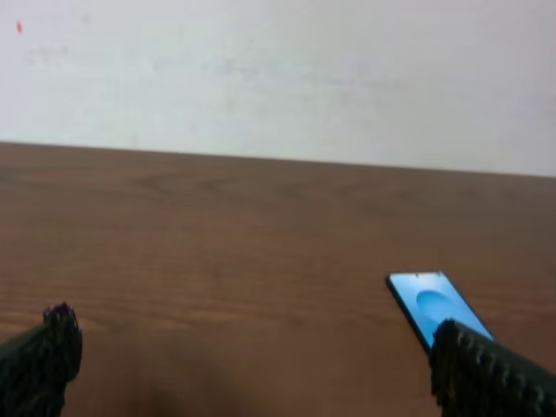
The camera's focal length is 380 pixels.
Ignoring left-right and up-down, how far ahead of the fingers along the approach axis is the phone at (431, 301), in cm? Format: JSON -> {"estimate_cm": 23.7}
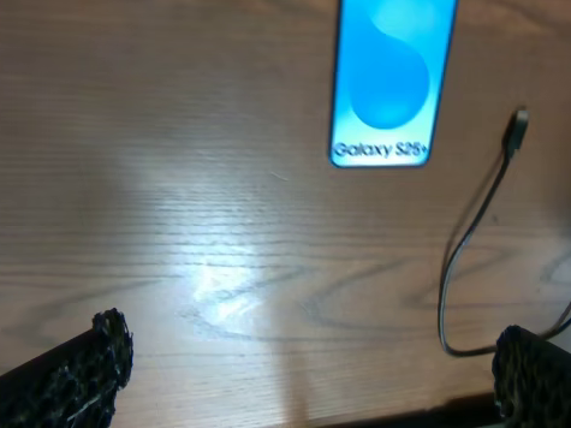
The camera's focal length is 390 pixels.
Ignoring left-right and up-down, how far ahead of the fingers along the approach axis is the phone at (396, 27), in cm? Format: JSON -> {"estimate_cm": 19.2}
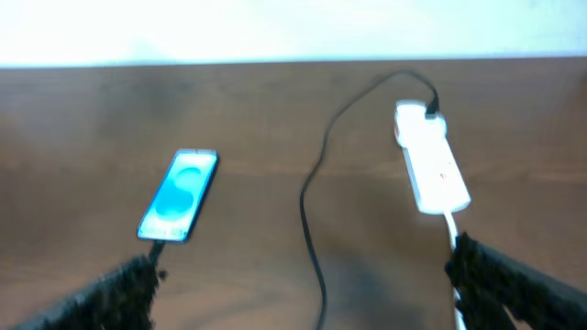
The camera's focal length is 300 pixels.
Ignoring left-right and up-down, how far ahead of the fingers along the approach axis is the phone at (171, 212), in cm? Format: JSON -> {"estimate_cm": 27.8}
